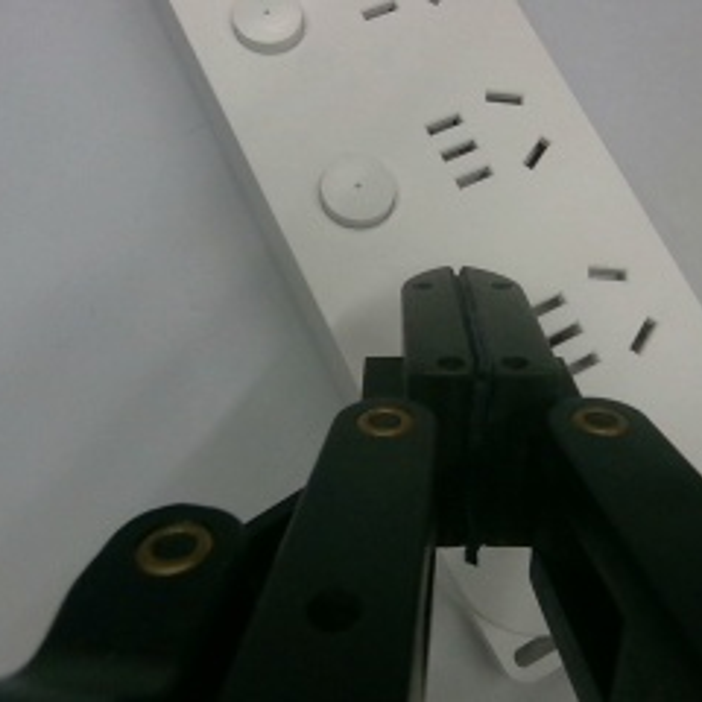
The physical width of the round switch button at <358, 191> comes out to 0.014 m.
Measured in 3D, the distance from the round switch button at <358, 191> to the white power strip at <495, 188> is 0.027 m.
